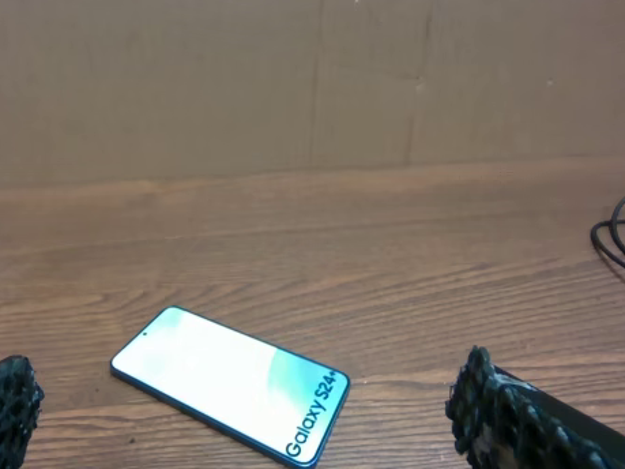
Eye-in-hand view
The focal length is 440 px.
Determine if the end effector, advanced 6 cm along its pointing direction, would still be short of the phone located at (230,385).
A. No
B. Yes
B
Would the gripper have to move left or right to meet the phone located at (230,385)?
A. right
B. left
B
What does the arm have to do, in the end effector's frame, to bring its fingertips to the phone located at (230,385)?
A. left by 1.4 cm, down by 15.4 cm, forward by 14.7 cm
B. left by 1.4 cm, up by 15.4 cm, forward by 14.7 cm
A
